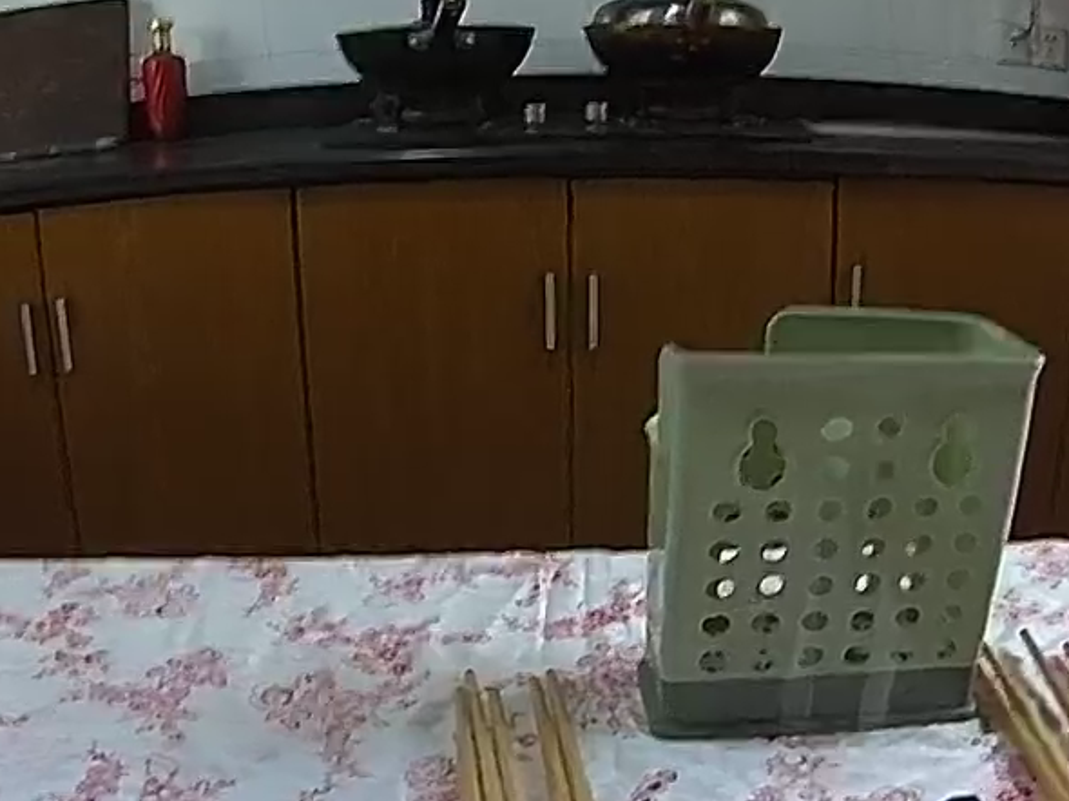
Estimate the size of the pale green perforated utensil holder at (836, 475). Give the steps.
Physical span ≈ 15.4 cm
Edge pixels: (835, 727), (848, 310)
Apparent span = √((848 − 835)² + (727 − 310)²) = 417 px
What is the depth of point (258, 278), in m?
1.511
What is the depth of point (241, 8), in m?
1.892
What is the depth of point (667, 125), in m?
1.569
